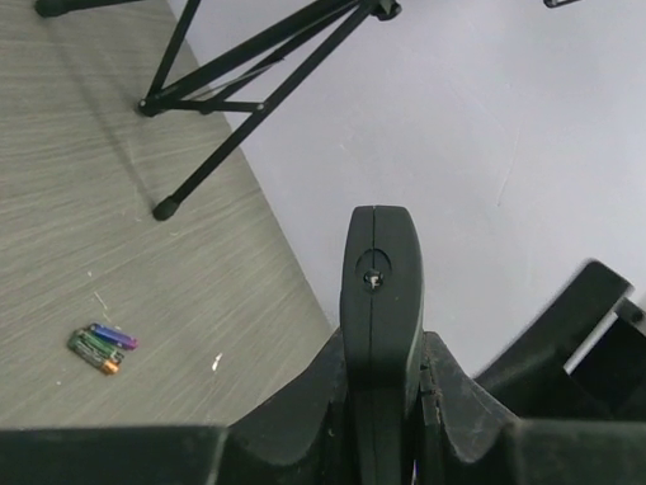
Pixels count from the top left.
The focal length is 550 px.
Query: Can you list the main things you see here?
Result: Batteries, black tripod legs, floor, wall, black gripper parts
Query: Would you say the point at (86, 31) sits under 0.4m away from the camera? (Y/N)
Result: N
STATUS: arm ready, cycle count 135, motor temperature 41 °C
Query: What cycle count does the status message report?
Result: 135 cycles
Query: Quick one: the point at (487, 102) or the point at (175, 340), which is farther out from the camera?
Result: Between the point at (175, 340) and the point at (487, 102), the object deeper in the scene is the point at (487, 102).
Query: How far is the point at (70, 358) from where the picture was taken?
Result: The point at (70, 358) lies at roughly 0.452m from the camera.
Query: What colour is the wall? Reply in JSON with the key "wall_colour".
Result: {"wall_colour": "white"}
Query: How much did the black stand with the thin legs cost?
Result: Can't tell its price from a photo
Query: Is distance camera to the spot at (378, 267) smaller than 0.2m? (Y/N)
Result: Y
